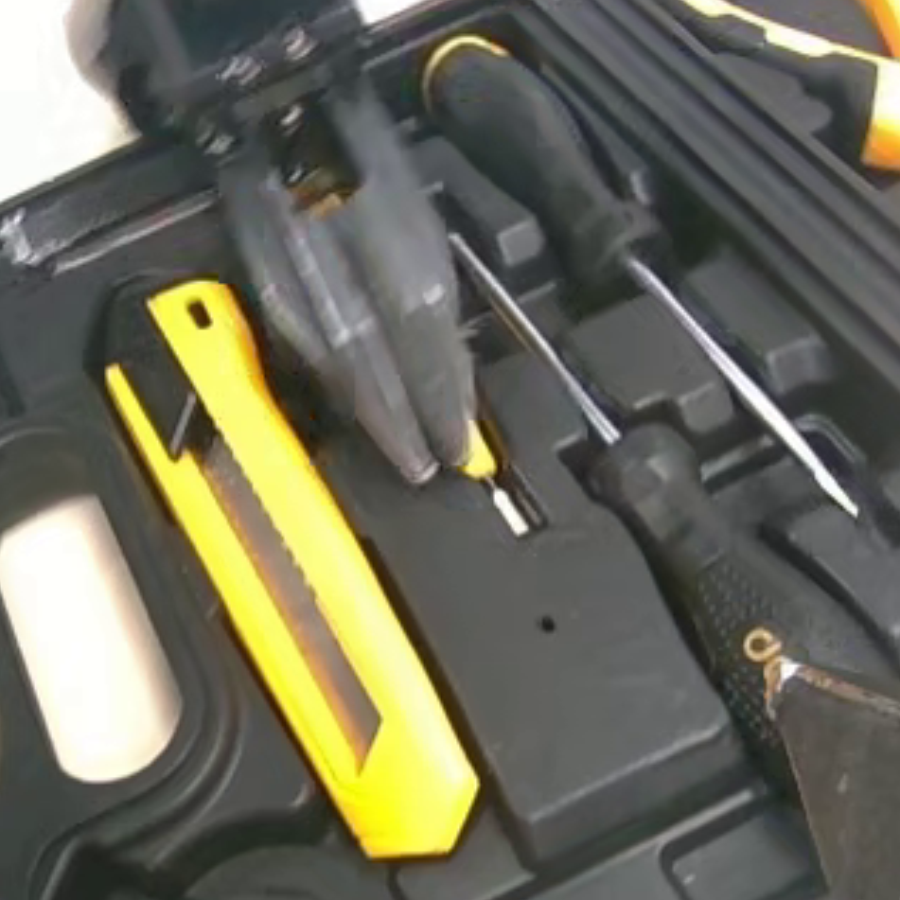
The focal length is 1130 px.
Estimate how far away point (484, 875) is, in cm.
18.5
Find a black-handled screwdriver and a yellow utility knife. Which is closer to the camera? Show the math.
Black-handled screwdriver: pixel (489, 103), depth ≈ 25.5 cm
Yellow utility knife: pixel (231, 467), depth ≈ 22.4 cm
Comparison: 22.4 < 25.5
Closer: yellow utility knife
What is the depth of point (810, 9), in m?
0.252
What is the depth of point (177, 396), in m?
0.235
